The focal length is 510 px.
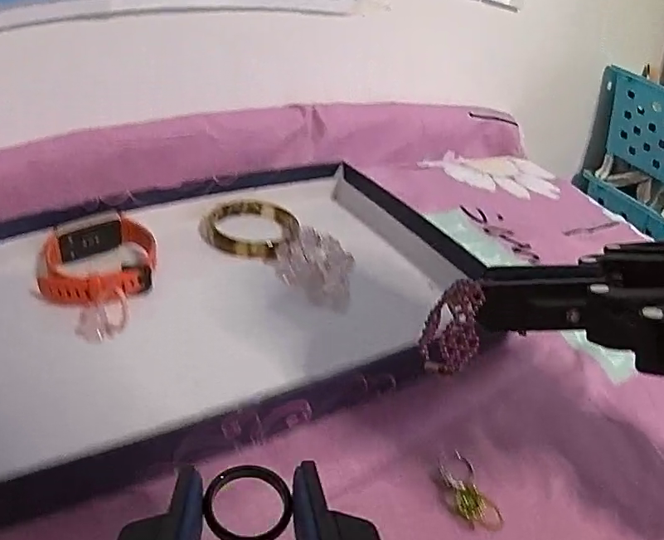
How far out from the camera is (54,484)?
0.146m

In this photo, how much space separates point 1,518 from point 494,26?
2.259ft

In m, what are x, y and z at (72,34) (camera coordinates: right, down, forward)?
(-0.182, -0.185, 0.317)

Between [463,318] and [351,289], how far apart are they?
0.126 m

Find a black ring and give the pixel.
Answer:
(247, 505)

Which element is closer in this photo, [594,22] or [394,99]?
[394,99]

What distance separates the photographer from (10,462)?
16.5 cm

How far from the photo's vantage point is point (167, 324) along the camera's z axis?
0.253 m

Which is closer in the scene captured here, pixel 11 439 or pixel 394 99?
pixel 11 439

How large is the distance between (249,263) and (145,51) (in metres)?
0.202

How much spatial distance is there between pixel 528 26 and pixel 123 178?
22.60 inches

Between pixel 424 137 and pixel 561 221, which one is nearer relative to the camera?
pixel 561 221

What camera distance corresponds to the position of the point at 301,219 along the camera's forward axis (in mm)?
368

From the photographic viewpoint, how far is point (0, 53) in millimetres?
289

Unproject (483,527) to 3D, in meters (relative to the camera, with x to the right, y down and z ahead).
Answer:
(0.068, 0.104, 0.188)

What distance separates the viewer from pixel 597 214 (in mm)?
507

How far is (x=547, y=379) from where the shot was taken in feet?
0.898

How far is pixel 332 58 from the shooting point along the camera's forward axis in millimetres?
473
